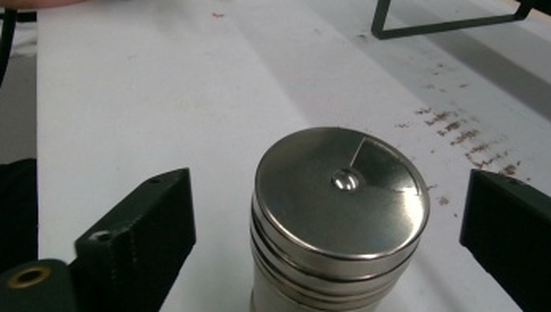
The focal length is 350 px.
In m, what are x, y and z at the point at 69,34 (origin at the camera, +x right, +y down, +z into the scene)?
(-0.166, -0.098, 0.292)

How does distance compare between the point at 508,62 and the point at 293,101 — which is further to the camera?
the point at 508,62

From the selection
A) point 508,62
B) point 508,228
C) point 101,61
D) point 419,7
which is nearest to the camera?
point 508,228

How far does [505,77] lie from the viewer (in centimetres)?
28.1

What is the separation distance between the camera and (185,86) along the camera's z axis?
24.4 cm

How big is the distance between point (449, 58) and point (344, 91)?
121mm

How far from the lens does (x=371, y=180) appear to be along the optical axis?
88mm

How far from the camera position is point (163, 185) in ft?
0.281

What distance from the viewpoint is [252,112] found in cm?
22.7

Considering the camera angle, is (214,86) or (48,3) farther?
(48,3)

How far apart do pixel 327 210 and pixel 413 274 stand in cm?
9.1

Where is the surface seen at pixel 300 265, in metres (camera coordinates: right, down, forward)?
(0.006, 0.025, 0.078)

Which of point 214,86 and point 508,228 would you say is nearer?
point 508,228

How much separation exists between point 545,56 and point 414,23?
0.126 m

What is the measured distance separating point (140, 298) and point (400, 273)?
0.198ft

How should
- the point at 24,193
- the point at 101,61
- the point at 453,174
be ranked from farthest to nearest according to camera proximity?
1. the point at 24,193
2. the point at 101,61
3. the point at 453,174

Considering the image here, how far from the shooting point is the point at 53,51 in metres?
0.271

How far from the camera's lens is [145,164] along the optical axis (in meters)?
0.189

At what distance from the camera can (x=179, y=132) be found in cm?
20.9

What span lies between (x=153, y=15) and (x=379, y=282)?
32.2 centimetres

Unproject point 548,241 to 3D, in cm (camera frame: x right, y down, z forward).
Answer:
(5.6, 1.7, 6.7)

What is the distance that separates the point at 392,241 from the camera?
7.6 cm
